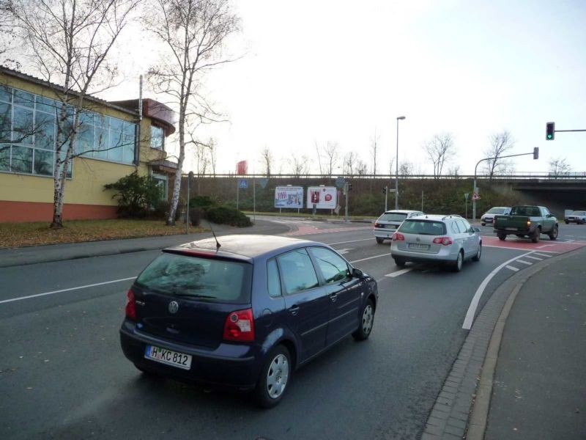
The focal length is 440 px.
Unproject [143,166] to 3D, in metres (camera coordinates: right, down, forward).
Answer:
(-10.51, -3.75, 31.36)

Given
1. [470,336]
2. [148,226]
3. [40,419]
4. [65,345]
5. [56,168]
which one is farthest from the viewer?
[148,226]

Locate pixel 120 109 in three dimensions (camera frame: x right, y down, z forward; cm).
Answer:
(-1105, -706, 2848)

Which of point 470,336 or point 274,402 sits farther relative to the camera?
point 470,336

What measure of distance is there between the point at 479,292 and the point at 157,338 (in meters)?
7.79

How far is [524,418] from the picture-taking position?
3885 mm

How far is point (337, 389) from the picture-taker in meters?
4.47

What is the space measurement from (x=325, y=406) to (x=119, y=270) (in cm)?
879

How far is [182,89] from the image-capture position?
963 inches

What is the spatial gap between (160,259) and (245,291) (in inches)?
44.8

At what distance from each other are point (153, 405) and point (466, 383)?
3178 millimetres

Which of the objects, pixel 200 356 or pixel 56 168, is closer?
pixel 200 356

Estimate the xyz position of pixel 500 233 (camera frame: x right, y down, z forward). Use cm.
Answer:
(1066, 70, 2283)

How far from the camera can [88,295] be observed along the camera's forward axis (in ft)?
27.3

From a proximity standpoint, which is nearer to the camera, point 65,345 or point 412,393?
point 412,393

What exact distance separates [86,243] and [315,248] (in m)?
14.5

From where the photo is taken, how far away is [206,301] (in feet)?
12.8

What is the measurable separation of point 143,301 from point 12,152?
21.9 metres

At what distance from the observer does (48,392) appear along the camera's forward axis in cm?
411

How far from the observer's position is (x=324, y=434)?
358 centimetres

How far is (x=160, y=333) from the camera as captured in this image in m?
4.09

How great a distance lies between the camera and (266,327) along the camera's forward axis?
391 cm

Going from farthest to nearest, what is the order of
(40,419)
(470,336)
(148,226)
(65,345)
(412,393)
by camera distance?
(148,226) → (470,336) → (65,345) → (412,393) → (40,419)
